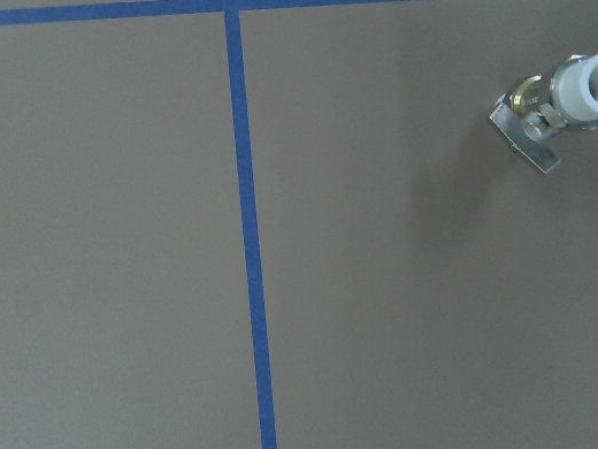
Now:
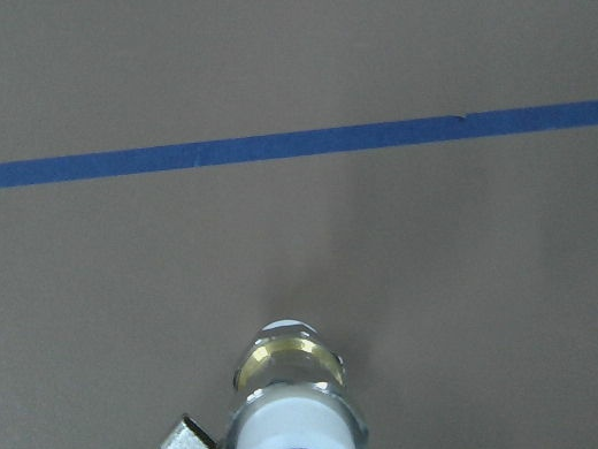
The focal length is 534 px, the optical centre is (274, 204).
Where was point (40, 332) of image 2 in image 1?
[361, 98]
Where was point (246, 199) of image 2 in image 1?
[488, 21]
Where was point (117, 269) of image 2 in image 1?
[410, 61]
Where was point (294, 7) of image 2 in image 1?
out of view
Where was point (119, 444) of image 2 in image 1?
[406, 173]
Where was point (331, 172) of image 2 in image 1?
[537, 7]
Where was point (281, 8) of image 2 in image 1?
out of view
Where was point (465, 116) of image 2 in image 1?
out of view
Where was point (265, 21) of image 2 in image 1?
out of view
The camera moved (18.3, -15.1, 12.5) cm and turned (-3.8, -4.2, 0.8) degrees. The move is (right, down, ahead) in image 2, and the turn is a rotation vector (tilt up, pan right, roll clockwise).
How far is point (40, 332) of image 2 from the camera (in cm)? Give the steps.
Match in image 1: (361, 98)
Lens distortion: small
Corrected for the turn = (361, 98) rotated by (3.8, 4.2, -0.8) degrees = (402, 57)
Disparity in x = 402 - 40 = 362 px
Pixels from centre = 402 - 274 = 128 px
Depth = (focal length · move right - pixels from centre · move ahead) / disparity = (534 · 18.3 - 128 · 12.5) / 362 = (9772.2 - 1600) / 362 = 8172.2 / 362 = 22.6 cm
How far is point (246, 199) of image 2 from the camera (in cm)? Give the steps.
Match in image 1: (488, 21)
Lens distortion: small
Corrected for the turn = (488, 21) rotated by (3.8, 4.2, -0.8) degrees = (538, -30)
Disparity in x = 538 - 246 = 292 px
Pixels from centre = 538 - 274 = 264 px
Depth = (focal length · move right - pixels from centre · move ahead) / disparity = (534 · 18.3 - 264 · 12.5) / 292 = (9772.2 - 3300) / 292 = 6472.2 / 292 = 22.2 cm
